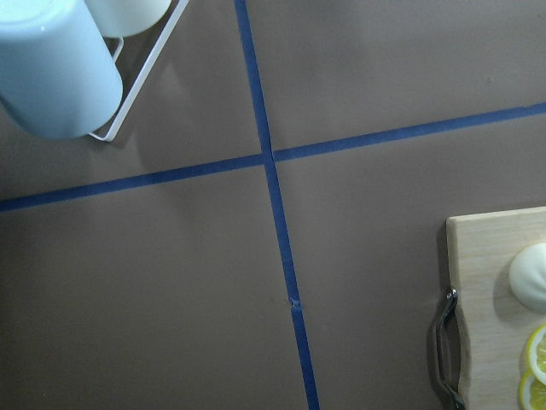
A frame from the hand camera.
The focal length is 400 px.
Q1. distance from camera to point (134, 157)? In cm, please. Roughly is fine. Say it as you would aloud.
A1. Thirty-five centimetres.

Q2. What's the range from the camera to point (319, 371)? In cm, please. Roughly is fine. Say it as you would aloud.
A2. Thirty-six centimetres.

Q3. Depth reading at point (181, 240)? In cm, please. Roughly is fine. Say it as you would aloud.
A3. Thirty-five centimetres.

